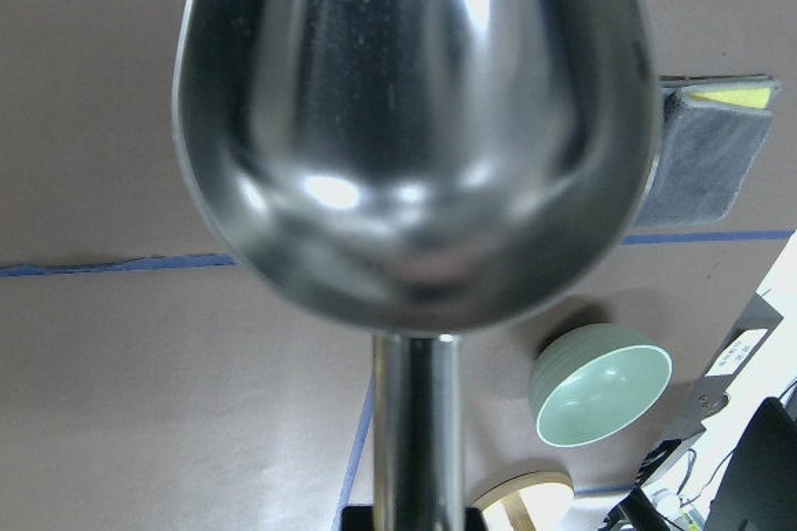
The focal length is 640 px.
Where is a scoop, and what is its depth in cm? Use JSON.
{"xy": [416, 110], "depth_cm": 13.0}
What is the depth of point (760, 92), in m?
0.47
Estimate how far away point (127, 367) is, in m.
0.46
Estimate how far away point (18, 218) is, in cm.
36.6
